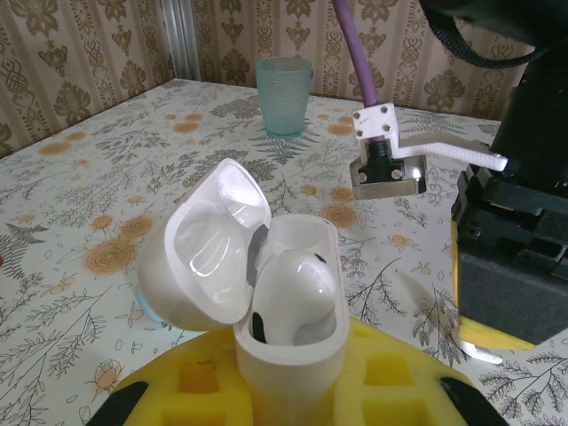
If the true camera distance of the small white plastic earbud at (x=296, y=286) were mistakenly recorded as the distance of the teal cup, would the recorded value for the teal cup be too high or too low?
Too low
Turn the image upside down: which of the teal cup or the small white plastic earbud at (x=296, y=286) would now appear lower?
The teal cup
Suppose one were moved onto the camera's line of sight to the other, both keeping their distances. Which of the teal cup or the small white plastic earbud at (x=296, y=286) would be blocked?
The teal cup
